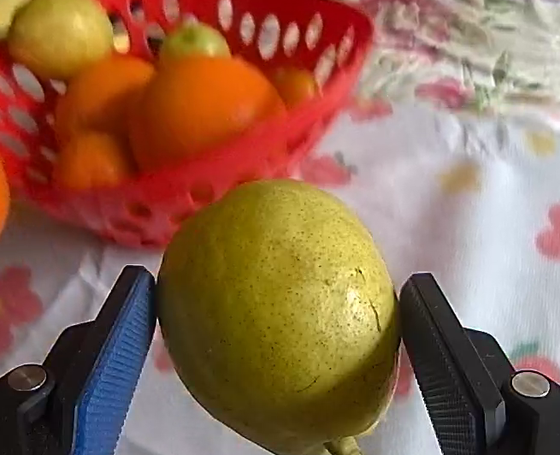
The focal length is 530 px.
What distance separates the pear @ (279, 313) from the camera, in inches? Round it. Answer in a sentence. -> The estimated depth of the pear @ (279, 313) from the camera is 4 in.
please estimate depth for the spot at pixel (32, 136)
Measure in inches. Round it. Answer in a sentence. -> The spot at pixel (32, 136) appears at a camera distance of 12 in.
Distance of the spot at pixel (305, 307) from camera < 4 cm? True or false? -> False.
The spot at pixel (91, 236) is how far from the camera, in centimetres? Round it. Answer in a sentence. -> In this image, the depth of the spot at pixel (91, 236) is roughly 31 cm.
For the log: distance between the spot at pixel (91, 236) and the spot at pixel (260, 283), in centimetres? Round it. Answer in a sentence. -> Taking depth into account, the spot at pixel (91, 236) and the spot at pixel (260, 283) are 23 cm apart.
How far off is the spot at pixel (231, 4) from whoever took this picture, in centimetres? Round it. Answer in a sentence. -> In this image, the depth of the spot at pixel (231, 4) is roughly 36 cm.
